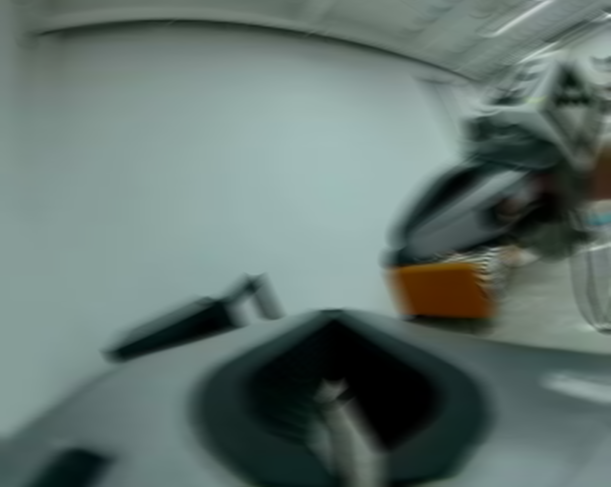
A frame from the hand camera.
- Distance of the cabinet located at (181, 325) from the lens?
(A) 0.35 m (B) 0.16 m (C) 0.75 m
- C
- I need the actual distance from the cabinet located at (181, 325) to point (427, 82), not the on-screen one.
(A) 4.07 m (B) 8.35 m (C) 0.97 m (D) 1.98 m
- A
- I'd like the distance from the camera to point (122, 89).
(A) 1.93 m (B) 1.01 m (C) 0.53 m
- B
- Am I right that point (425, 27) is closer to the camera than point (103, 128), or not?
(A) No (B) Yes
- A
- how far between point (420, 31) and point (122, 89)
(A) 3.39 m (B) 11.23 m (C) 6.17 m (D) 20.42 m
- A
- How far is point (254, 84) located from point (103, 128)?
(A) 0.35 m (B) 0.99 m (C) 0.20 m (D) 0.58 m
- B
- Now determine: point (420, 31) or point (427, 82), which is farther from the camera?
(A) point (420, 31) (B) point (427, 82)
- B
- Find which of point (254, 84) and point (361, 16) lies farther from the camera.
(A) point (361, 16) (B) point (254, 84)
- A
